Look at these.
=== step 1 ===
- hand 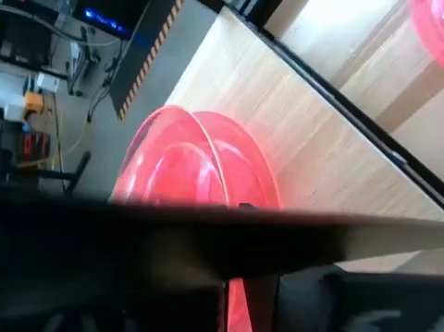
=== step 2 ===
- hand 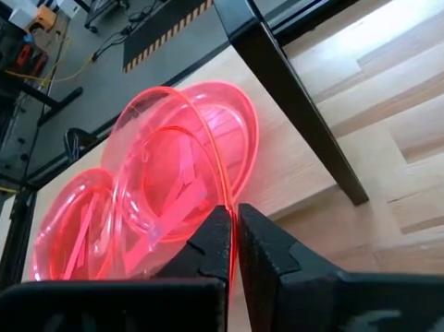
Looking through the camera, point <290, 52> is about 0.3 meters away.
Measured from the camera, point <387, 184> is 0.2 meters away.
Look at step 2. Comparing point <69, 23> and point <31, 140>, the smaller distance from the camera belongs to point <31, 140>.
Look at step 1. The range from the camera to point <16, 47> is 3.2 meters.
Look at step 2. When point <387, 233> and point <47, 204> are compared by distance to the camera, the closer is point <387, 233>.
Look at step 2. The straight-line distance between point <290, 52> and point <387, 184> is 0.2 meters.
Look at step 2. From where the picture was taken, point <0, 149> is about 3.2 meters away.
